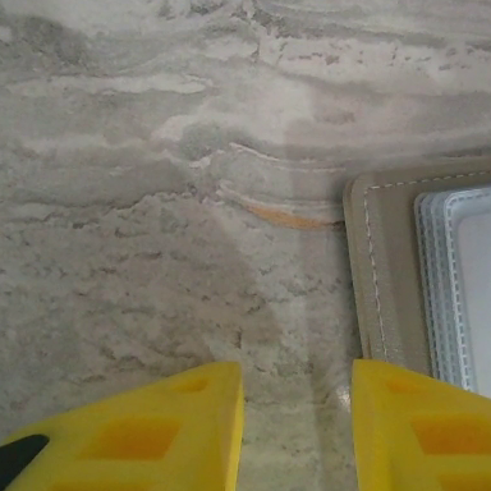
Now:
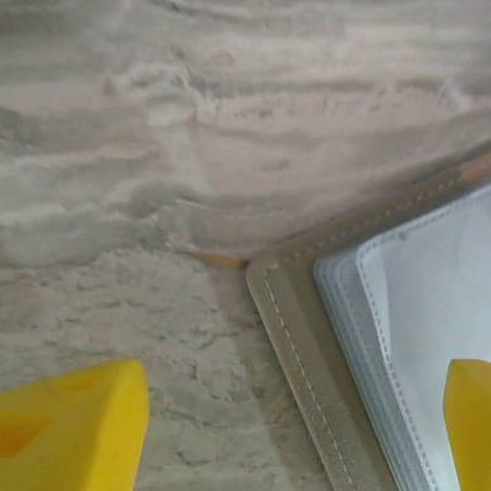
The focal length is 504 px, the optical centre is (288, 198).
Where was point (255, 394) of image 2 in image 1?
[303, 369]
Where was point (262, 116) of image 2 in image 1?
[328, 62]
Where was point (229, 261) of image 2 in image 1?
[285, 217]
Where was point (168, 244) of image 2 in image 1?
[219, 193]
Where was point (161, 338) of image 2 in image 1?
[205, 298]
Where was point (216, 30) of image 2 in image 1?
out of view
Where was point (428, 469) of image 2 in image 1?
hidden
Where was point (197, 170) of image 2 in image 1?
[256, 113]
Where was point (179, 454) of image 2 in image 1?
hidden
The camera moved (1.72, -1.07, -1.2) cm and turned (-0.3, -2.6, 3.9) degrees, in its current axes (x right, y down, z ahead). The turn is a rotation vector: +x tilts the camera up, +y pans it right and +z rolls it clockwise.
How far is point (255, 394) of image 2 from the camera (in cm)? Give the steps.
In image 1: (303, 369)
Lens distortion: small
With the camera's turn undone = (303, 369) rotated by (0.3, 2.6, -3.9) degrees = (337, 364)
Shift in x = 337 - 255 = 82 px
Pixels from centre = 337 - 288 = 49 px
Depth = (focal length × move right - pixels from centre × move ahead) / shift = (504 × 1.72 - 49 × (-1.2)) / 82 = (866.88 - (-58.8)) / 82 = 925.68 / 82 = 11.3 cm
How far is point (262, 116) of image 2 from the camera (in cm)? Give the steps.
In image 1: (328, 62)
Lens distortion: small
With the camera's turn undone = (328, 62) rotated by (0.3, 2.6, -3.9) degrees = (342, 55)
Shift in x = 342 - 262 = 80 px
Pixels from centre = 342 - 288 = 54 px
Depth = (focal length × move right - pixels from centre × move ahead) / shift = (504 × 1.72 - 54 × (-1.2)) / 80 = (866.88 - (-64.8)) / 80 = 931.68 / 80 = 11.6 cm
